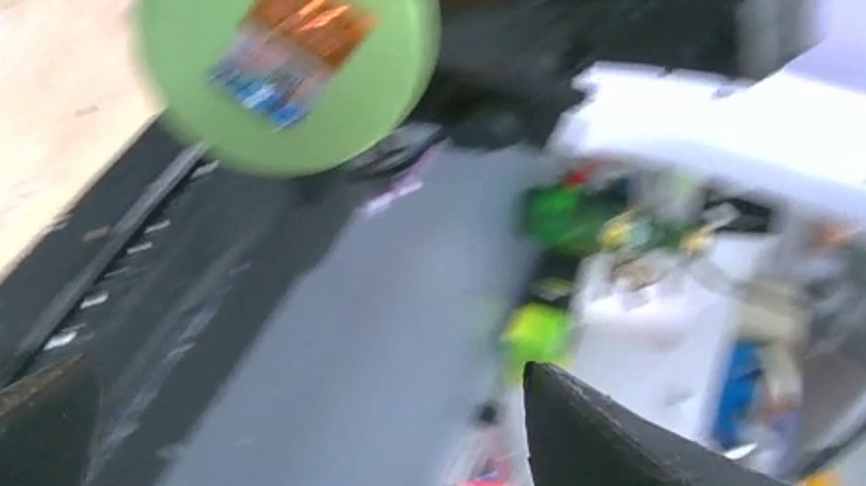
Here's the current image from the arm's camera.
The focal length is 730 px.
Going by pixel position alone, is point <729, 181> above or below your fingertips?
above
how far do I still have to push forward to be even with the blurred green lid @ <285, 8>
28 millimeters
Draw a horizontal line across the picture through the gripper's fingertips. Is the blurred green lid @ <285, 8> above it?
yes
